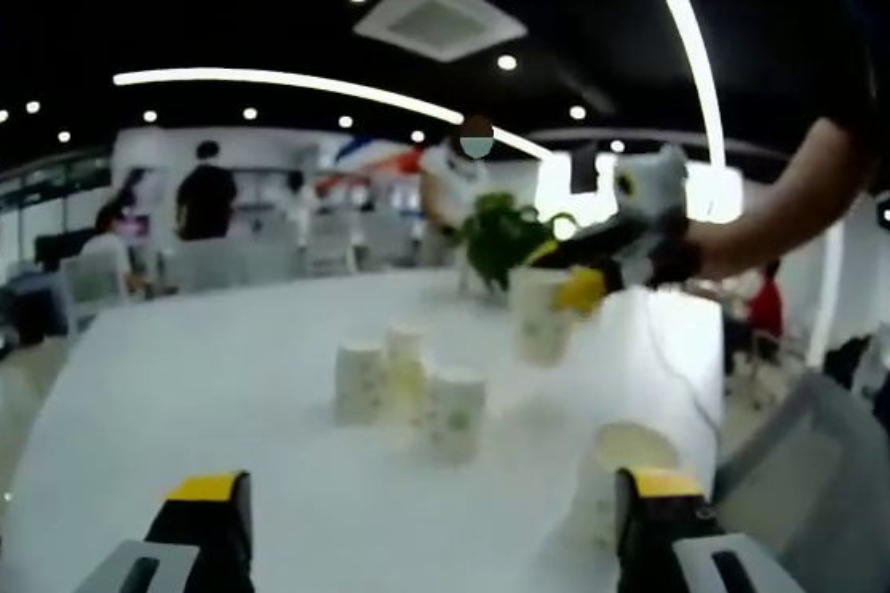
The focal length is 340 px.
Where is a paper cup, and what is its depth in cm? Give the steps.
Location: (360, 382)
Edges: (334, 384), (384, 384)
Apparent span = 384 - 334 = 50 px
Real span: about 5.3 cm
Distance = focal length * real span / apparent span = 340 * 5.3 / 50 = 36.0 cm
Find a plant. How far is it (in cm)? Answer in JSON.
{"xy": [502, 232], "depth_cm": 79.2}
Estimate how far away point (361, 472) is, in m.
0.280
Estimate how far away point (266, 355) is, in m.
0.505
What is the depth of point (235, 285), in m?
0.988
